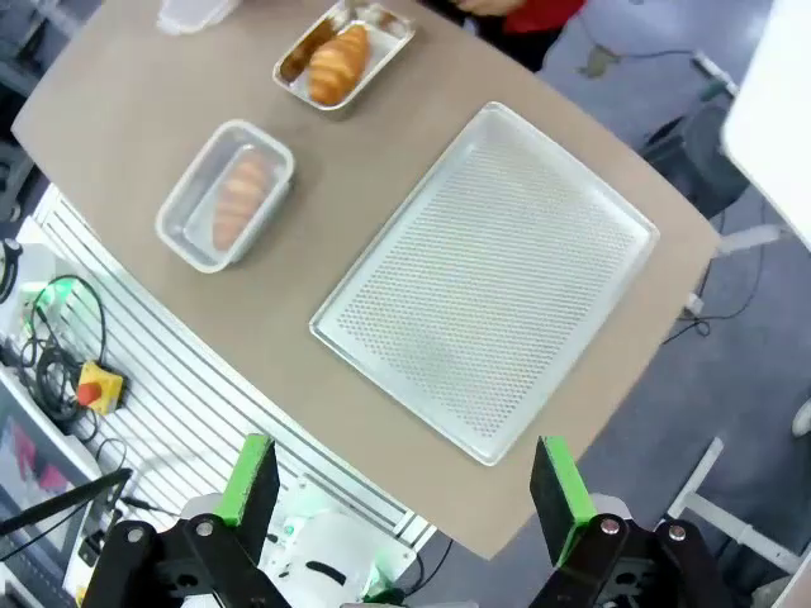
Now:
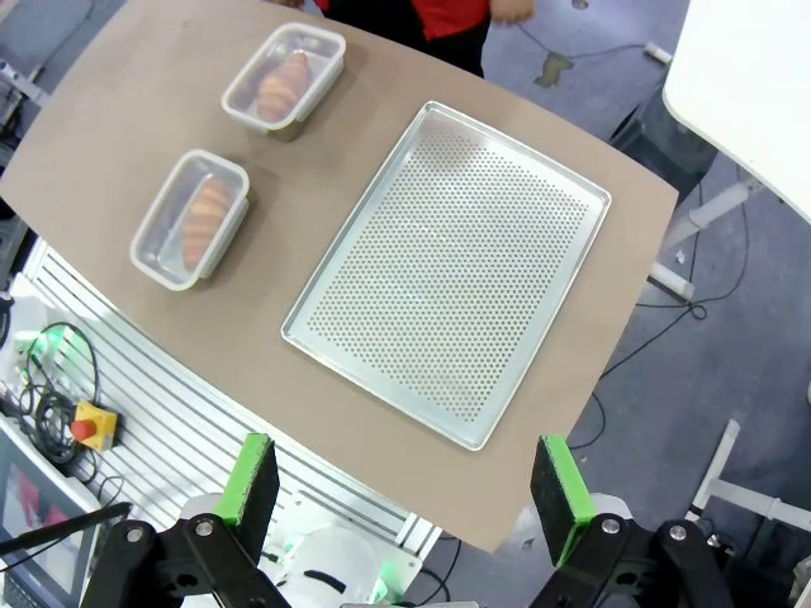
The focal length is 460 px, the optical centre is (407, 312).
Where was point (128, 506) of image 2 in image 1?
[128, 472]
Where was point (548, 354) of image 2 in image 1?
[573, 380]
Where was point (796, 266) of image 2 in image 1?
[804, 299]
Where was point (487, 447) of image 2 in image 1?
[501, 463]
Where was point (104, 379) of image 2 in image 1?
[111, 338]
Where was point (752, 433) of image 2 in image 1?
[734, 453]
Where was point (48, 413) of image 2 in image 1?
[50, 367]
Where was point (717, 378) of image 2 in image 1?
[711, 395]
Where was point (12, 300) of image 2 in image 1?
[20, 249]
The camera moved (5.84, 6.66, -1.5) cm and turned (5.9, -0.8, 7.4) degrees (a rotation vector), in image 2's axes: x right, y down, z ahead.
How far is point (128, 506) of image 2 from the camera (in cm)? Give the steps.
Same point in image 1: (128, 472)
Lens distortion: too large to triangulate
Estimated depth ≈ 67.3 cm
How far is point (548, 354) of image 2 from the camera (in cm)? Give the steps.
Same point in image 1: (573, 380)
Lens distortion: too large to triangulate
Estimated depth ≈ 58.7 cm
